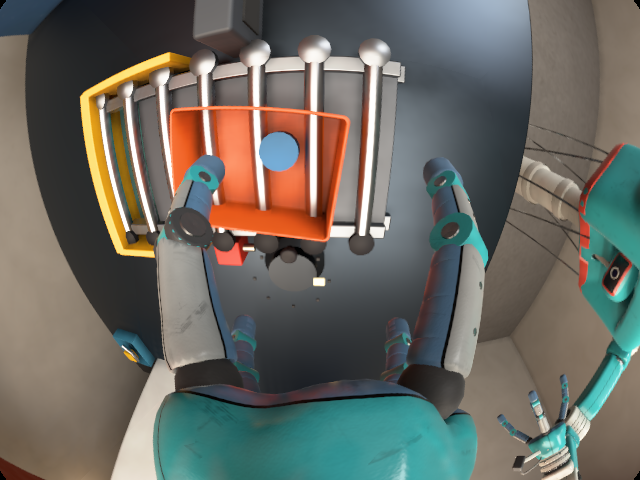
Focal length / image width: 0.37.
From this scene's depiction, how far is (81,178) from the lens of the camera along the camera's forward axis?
38.1 centimetres

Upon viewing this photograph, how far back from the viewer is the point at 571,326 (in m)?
1.196

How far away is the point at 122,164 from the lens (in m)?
0.355

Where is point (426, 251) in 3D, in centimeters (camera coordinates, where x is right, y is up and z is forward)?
(22.6, -2.4, 47.1)

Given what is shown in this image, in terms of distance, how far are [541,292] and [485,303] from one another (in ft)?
2.694

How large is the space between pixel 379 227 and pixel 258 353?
0.565 meters

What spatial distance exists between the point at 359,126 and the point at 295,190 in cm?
13.8

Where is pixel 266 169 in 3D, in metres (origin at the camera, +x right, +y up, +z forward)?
(-0.078, 0.103, 0.332)

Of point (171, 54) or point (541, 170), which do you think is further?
point (541, 170)

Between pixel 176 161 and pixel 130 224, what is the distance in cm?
25.2

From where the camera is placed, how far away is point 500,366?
1781mm

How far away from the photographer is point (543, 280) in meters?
1.644

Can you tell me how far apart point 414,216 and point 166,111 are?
1.550ft

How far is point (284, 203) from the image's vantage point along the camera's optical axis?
37.5 cm

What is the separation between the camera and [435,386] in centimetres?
3.6

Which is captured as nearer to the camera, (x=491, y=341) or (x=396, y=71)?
(x=396, y=71)

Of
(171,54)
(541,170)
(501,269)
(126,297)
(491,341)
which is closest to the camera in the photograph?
(171,54)

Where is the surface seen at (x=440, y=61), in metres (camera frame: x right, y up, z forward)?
(0.200, 0.297, 0.281)

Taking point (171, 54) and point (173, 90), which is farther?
point (173, 90)

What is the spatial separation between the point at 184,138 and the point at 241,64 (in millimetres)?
131

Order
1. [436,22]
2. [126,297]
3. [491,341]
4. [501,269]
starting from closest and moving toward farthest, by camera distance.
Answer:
[436,22]
[126,297]
[501,269]
[491,341]

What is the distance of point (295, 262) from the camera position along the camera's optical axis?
423 mm

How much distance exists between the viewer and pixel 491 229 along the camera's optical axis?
1.440 feet
